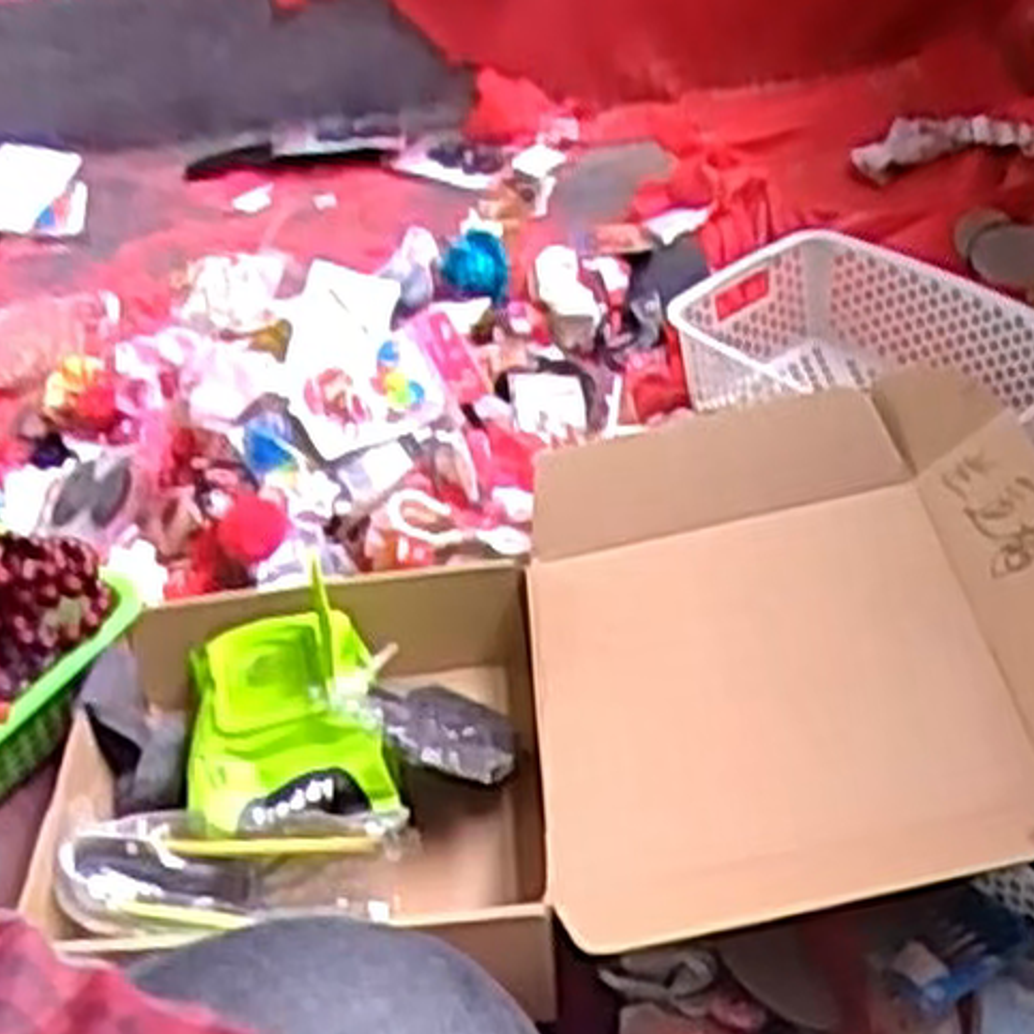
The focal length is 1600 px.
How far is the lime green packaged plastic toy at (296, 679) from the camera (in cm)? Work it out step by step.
Edges: (313, 555), (313, 811)
Physical size ~ 15.4 cm
Apparent size = 811 - 555 = 256 px
Depth = focal length * physical size / apparent size = 1600 * 15.4 / 256 = 96.2 cm
